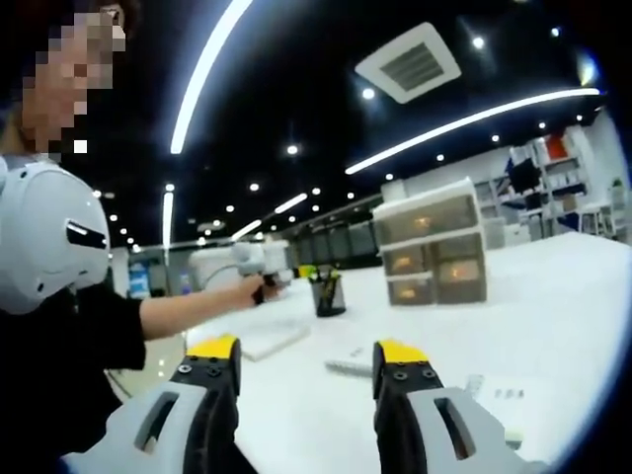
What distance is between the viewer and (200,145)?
2558 millimetres

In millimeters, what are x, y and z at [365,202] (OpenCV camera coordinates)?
(1512, -1119, 5447)

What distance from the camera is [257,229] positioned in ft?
19.23

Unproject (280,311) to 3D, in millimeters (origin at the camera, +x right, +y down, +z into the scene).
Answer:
(-93, 217, 650)

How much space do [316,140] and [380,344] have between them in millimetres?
3599

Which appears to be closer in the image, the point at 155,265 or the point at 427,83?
the point at 427,83

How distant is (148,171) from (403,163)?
5.33 meters

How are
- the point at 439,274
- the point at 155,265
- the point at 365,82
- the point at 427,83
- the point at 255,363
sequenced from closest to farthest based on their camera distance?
1. the point at 255,363
2. the point at 439,274
3. the point at 427,83
4. the point at 365,82
5. the point at 155,265

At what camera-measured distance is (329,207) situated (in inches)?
229.02

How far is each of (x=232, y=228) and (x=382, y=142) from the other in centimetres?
437.7

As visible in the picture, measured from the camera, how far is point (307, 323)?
47.4 centimetres

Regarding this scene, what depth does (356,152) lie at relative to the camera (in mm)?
3767

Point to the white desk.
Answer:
[553, 296]

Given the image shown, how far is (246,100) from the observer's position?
1.98 meters

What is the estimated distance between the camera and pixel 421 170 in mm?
4786

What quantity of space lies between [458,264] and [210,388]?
15.92 inches

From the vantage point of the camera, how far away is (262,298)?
469 millimetres

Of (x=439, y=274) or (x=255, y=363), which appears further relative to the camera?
(x=439, y=274)
